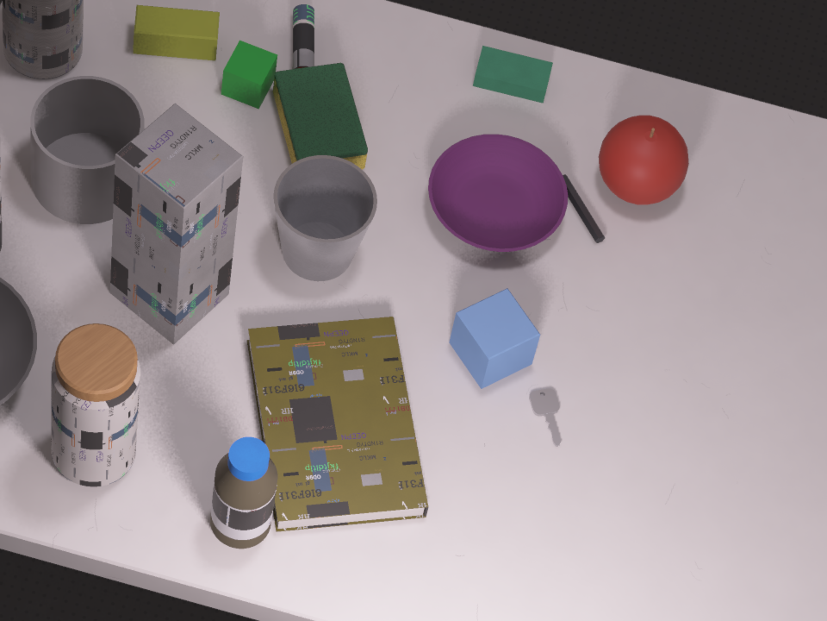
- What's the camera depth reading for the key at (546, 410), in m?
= 2.29
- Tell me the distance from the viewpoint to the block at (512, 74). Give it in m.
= 2.44
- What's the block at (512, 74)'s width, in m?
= 0.04
